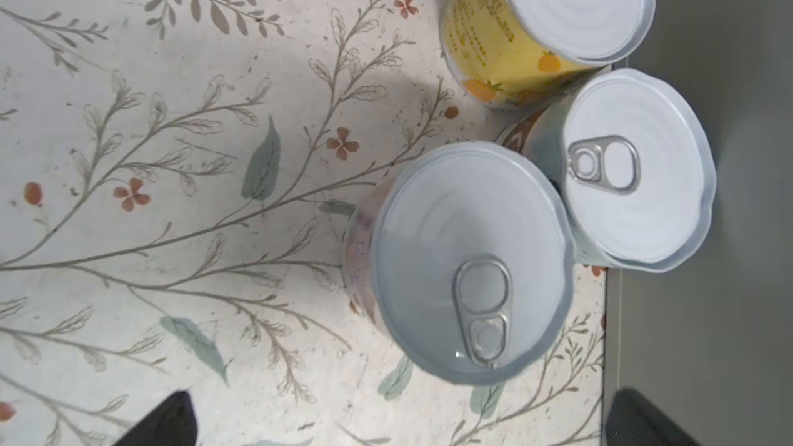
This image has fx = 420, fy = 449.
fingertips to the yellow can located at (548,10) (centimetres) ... 14
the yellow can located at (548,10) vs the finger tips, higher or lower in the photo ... higher
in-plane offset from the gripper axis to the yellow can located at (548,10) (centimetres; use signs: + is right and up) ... [6, 7]
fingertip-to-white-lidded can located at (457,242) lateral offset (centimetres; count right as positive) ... 2
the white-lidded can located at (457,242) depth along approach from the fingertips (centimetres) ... 5
